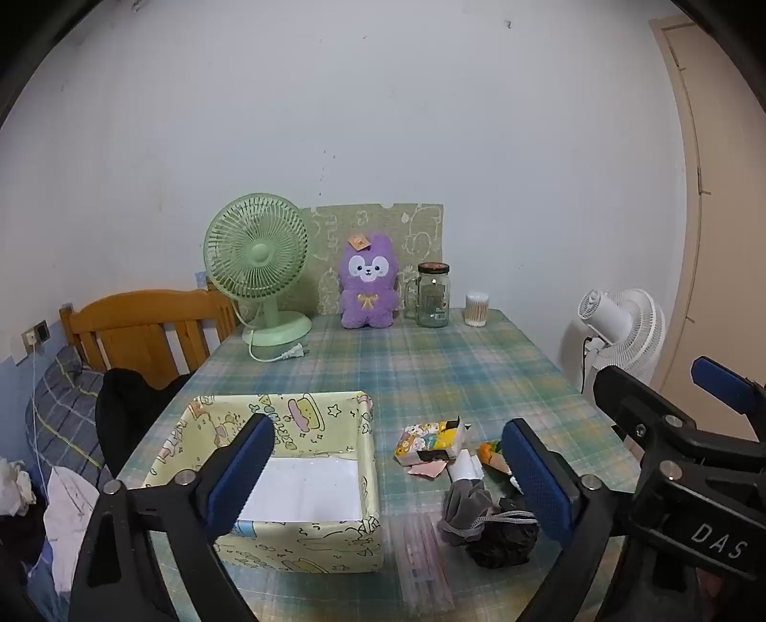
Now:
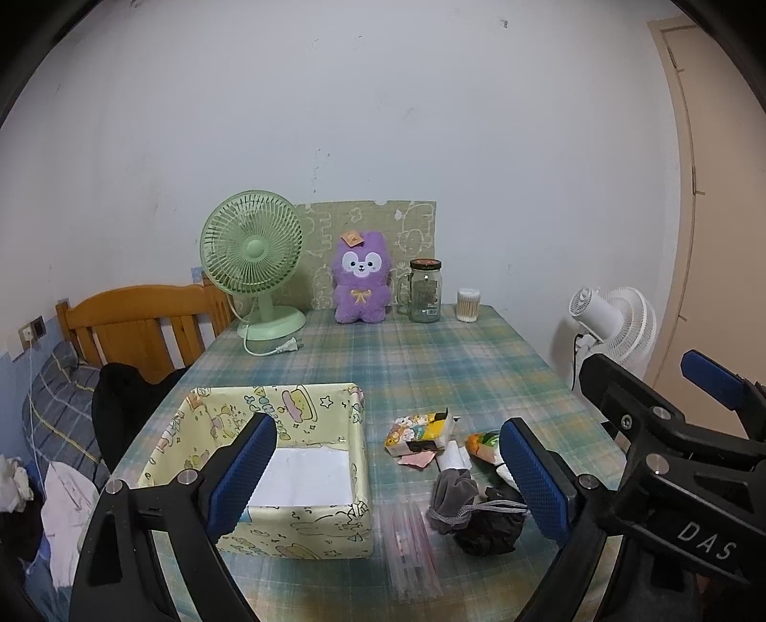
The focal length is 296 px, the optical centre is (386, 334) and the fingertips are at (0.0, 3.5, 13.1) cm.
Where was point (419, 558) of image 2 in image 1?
[431, 572]
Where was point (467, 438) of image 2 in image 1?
[479, 446]
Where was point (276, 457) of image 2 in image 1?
[281, 465]
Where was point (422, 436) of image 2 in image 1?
[433, 445]
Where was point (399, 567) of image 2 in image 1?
[410, 581]
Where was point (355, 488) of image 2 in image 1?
[365, 502]
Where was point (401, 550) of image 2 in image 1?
[413, 563]
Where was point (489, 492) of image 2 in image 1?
[503, 503]
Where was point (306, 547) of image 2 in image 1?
[313, 562]
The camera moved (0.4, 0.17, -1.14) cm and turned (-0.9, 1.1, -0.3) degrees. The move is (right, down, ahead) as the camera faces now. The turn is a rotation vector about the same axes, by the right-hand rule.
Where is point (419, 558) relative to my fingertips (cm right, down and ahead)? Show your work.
In image 1: (431, 572)
Lens distortion: too large to triangulate
Depth ≈ 21.1 cm
Right of the camera ≈ 3.0 cm
Down from the camera ≈ 20.5 cm
From the fingertips = (right, down, depth) - fingertips = (3.0, 20.5, 21.1) - (0.0, 3.5, 13.1) = (3.0, 17.0, 8.0) cm
If I closed now, would that point be between the fingertips? no
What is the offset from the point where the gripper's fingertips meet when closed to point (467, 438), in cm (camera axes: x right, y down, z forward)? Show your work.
In image 1: (479, 446)
Lens distortion: small
Without the rotation = (479, 446) rotated by (0.9, -1.1, 0.3) degrees = (472, 441)
Disparity in x = 472 - 467 = 5 px, too small to triangulate
Depth ≈ 35.5 cm
Right of the camera ≈ 10.5 cm
Down from the camera ≈ 13.4 cm
From the fingertips = (right, down, depth) - fingertips = (10.5, 13.4, 35.5) - (0.0, 3.5, 13.1) = (10.5, 9.9, 22.4) cm
If I closed now, would that point be between the fingertips? no
